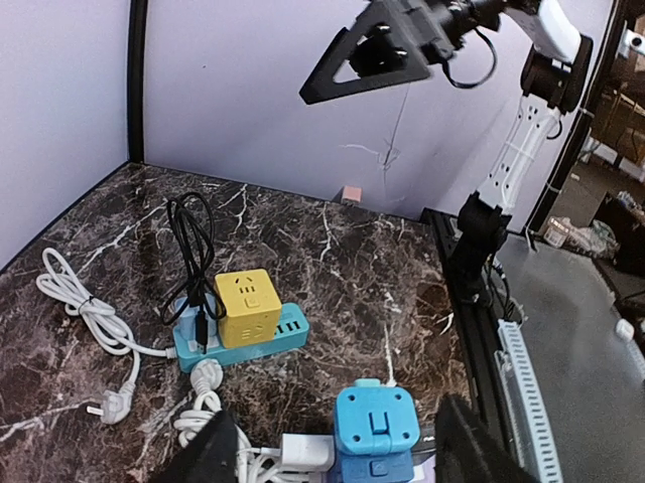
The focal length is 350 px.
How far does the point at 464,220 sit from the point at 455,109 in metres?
0.27

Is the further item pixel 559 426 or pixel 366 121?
pixel 366 121

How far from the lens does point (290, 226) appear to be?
62.3cm

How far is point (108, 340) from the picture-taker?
343 mm

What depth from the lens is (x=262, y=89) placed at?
26.87 inches

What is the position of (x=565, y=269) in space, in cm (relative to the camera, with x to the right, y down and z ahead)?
(62.3, 6.5, 69.8)

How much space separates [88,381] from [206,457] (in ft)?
1.16

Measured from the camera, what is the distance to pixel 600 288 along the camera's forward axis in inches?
26.08

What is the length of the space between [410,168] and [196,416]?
2.143ft

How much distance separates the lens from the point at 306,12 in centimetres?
57.8

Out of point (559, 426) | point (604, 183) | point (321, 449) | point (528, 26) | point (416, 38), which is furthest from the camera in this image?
point (604, 183)

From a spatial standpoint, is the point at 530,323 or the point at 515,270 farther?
the point at 515,270

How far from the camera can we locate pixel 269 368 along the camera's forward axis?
382mm

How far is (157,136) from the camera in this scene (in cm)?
77.2

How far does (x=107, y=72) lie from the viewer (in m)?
0.58

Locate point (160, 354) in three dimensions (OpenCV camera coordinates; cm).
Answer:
(-17.4, 12.7, 35.1)

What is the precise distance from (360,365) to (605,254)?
353.8 cm

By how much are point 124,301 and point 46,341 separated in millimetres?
123

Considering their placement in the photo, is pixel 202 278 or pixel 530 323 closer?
pixel 202 278

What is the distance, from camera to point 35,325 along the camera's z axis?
1.111 ft

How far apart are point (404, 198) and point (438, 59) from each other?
587 mm

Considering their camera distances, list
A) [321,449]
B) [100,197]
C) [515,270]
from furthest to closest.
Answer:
1. [515,270]
2. [100,197]
3. [321,449]

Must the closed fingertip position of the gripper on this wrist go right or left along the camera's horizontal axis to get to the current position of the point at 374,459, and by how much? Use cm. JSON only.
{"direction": "right", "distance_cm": 4.4}

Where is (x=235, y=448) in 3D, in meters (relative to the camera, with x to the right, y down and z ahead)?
(-0.018, 0.047, 0.068)

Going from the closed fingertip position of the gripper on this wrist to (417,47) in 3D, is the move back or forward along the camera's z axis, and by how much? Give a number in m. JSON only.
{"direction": "forward", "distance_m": 0.107}

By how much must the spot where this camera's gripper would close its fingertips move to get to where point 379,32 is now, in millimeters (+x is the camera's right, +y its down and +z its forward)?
(42, -197, 110)

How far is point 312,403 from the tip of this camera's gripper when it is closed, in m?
0.29
